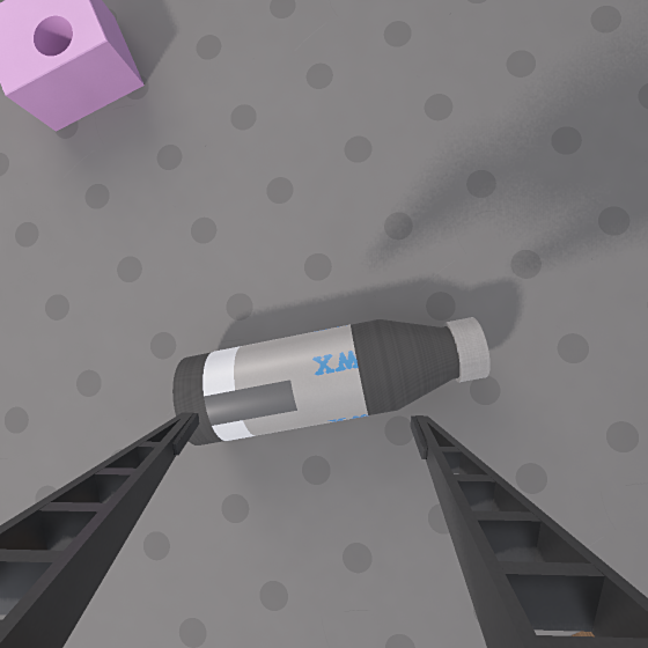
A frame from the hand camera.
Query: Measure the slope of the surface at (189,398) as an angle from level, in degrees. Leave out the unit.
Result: 6
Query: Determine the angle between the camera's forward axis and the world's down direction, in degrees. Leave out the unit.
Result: 7
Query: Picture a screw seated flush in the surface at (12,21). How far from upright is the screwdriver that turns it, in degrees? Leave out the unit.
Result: 0
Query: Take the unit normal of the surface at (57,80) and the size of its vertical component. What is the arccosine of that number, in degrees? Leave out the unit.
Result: 90
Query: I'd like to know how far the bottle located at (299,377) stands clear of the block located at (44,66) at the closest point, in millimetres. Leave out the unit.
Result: 170
